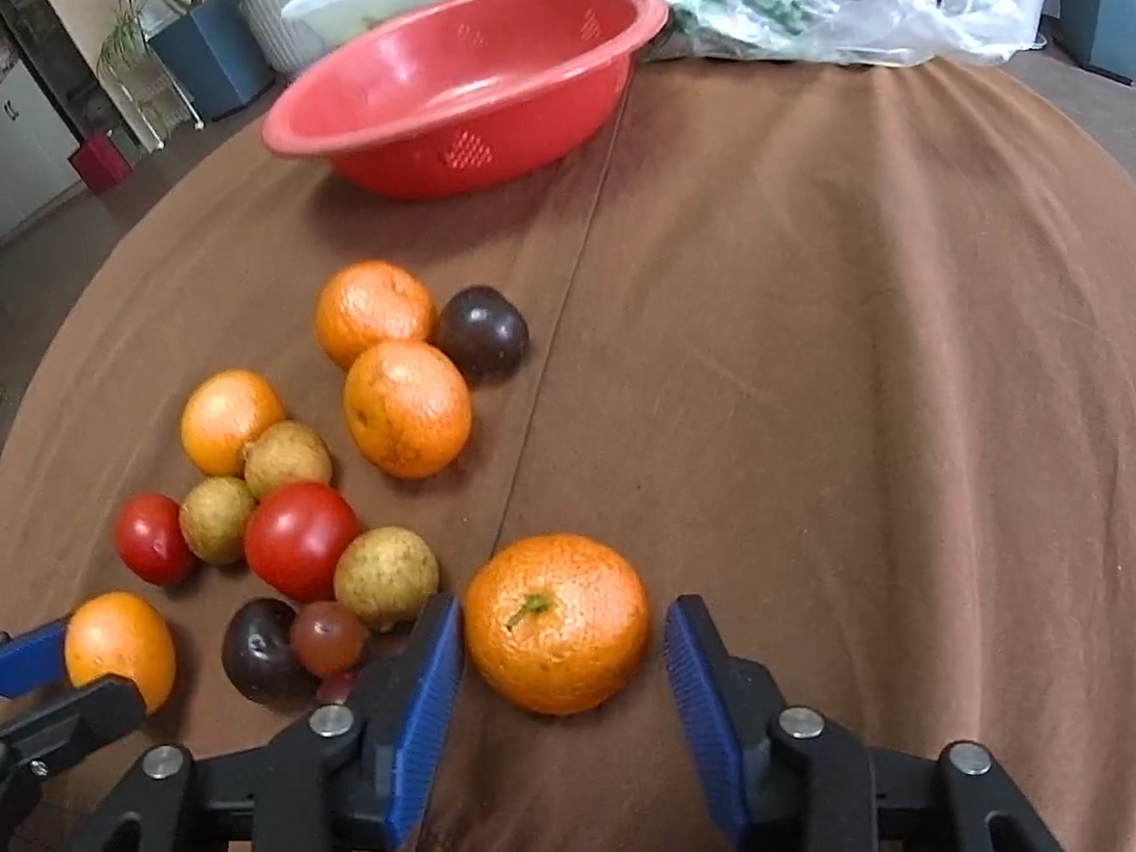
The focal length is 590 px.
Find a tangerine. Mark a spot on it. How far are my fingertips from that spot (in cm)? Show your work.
Where the fingertips would meet: at (565, 622), depth ≈ 12.9 cm
Tangerine: at (555, 611), depth ≈ 11.0 cm
Forward = object depth - fingertip depth = 11.0 - 12.9 = -1.9 cm
Right of the fingertips ≈ -0.2 cm
Down from the fingertips ≈ -0.8 cm
Straight-line distance = √(forward² + right² + down²) = √((-1.9)² + (-0.2)² + (-0.8)²) = 2.1 cm
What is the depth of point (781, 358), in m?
0.16
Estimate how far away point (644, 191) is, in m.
0.21
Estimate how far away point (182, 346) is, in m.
0.24
